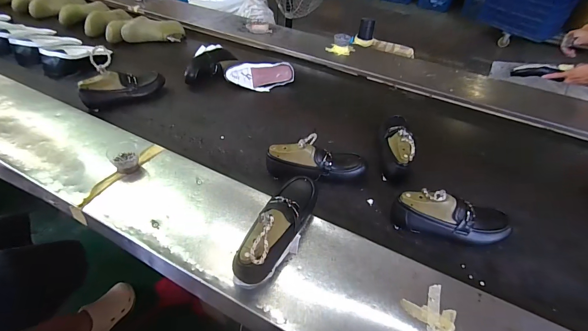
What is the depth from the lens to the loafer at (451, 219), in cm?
65.4
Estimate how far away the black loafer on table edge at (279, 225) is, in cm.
56.4
